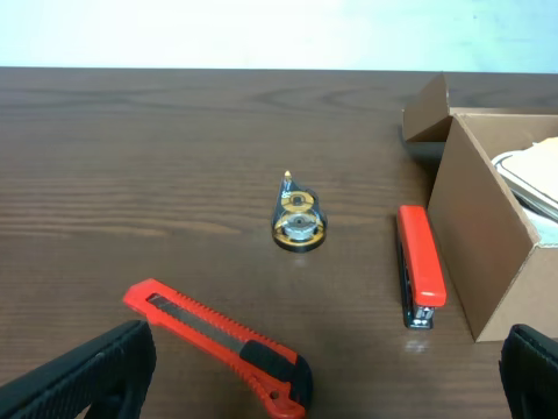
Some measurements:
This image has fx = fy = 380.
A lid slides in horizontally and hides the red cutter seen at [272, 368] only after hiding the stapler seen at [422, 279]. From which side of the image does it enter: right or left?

right

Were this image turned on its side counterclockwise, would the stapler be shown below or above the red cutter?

above

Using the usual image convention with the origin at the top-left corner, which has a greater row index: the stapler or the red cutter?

the red cutter

